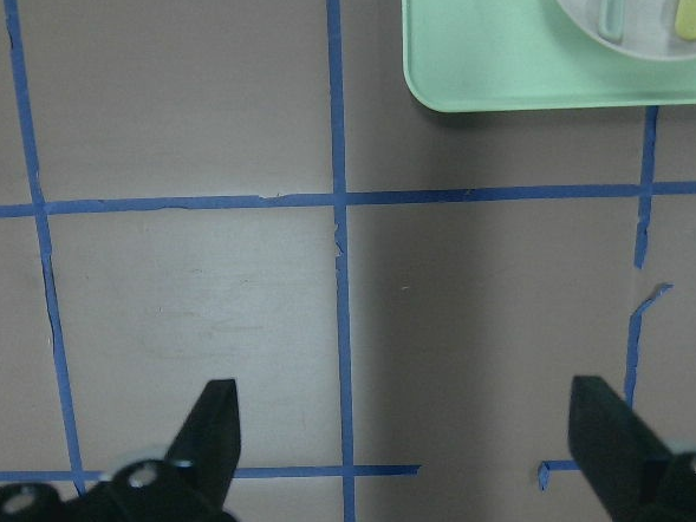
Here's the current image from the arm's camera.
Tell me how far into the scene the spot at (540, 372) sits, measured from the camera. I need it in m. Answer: 0.464 m
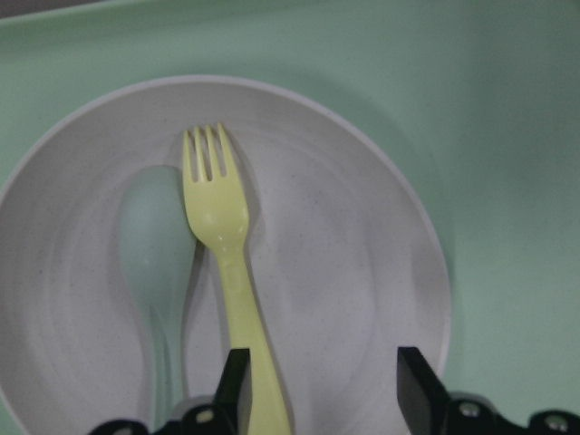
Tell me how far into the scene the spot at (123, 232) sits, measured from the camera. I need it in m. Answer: 0.178 m
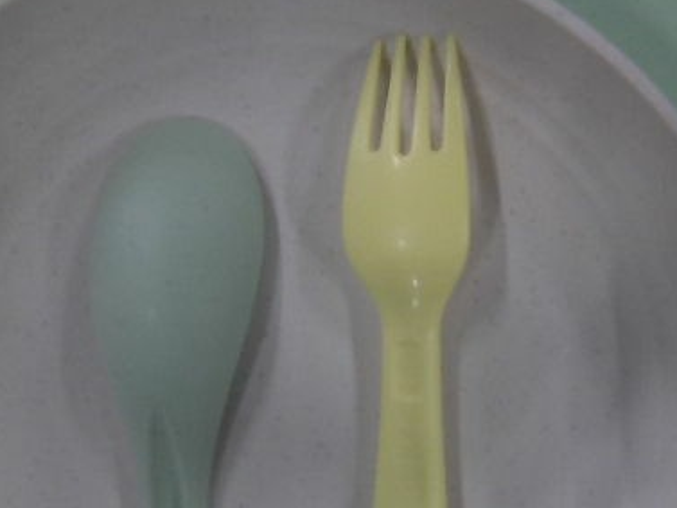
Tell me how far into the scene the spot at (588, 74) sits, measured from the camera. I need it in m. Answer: 0.149 m
